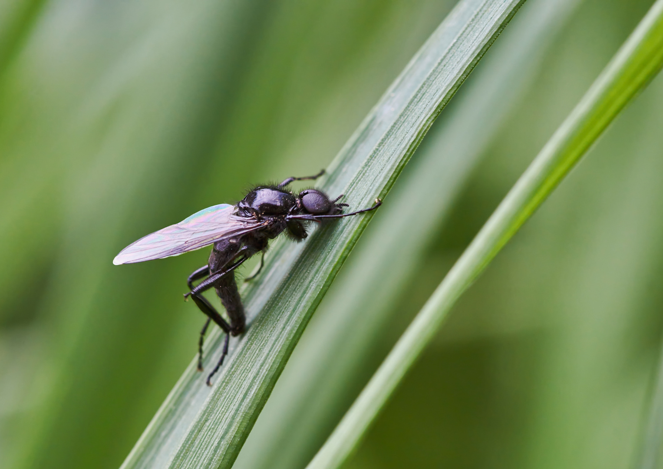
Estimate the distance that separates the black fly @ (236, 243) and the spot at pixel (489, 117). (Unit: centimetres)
The distance is about 1.3 cm.
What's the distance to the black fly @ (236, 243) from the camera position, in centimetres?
Depth: 3.1 cm.
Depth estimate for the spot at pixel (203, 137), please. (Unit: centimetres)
Its depth is about 2.7 cm.
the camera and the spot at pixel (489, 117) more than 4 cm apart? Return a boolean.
false
